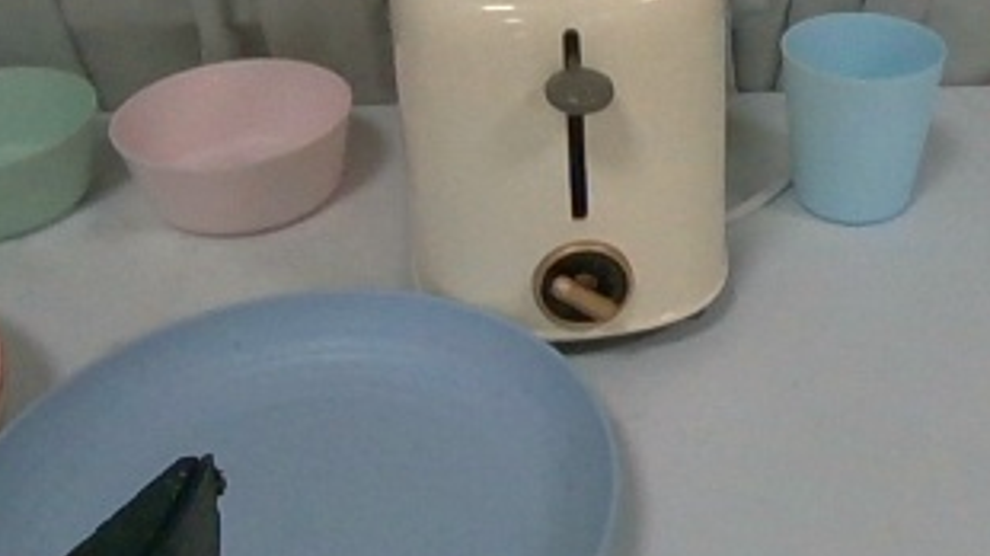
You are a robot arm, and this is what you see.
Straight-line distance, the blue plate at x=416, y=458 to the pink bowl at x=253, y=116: 0.274 m.
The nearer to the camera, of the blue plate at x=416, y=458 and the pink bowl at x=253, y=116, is the blue plate.
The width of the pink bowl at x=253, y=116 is 0.113 m.
